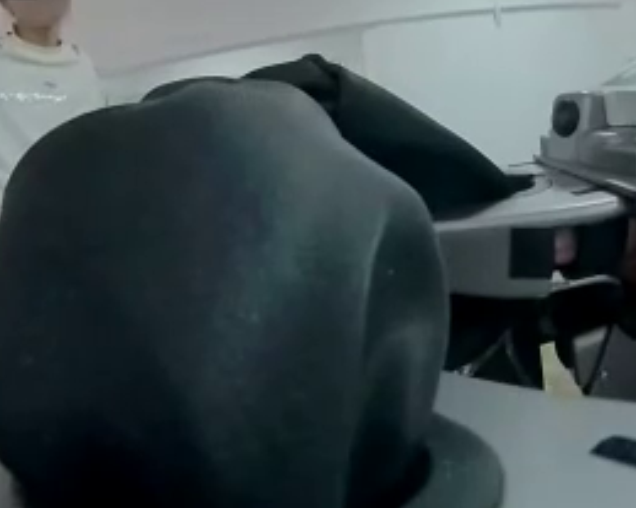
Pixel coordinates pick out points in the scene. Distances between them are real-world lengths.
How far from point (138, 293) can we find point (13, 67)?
0.995 meters

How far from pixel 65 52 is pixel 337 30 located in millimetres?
2494

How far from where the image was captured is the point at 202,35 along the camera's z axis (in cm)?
276.2

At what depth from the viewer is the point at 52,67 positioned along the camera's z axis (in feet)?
2.366

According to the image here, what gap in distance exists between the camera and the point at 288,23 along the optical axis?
8.850 ft

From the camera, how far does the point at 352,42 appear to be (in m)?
2.726

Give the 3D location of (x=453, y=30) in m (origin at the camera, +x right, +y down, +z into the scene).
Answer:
(1.160, -1.712, 2.599)

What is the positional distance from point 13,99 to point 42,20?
221 mm

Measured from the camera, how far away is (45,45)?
0.686m

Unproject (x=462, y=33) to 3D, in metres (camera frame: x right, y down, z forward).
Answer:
(1.239, -1.687, 2.596)

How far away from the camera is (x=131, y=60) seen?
9.361 feet

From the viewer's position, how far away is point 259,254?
0.210 ft

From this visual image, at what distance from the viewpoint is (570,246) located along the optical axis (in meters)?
0.127

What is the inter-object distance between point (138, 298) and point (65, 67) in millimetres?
1075

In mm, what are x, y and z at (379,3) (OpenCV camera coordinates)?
(580, -1983, 2580)

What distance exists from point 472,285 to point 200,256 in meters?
0.106

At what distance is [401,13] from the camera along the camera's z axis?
8.498 feet

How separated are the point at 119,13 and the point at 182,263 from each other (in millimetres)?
3907
